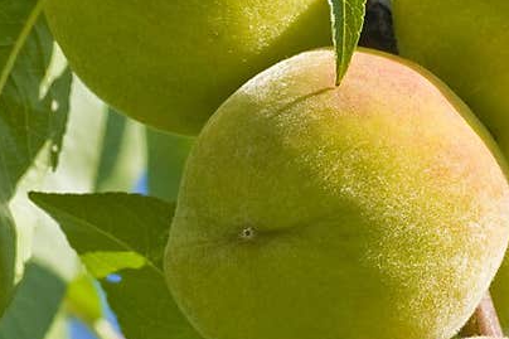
How far is the cluster of peaches at pixel <401, 185> located from the green peach at pixel <337, 217>?
Answer:
roughly 1.3 cm
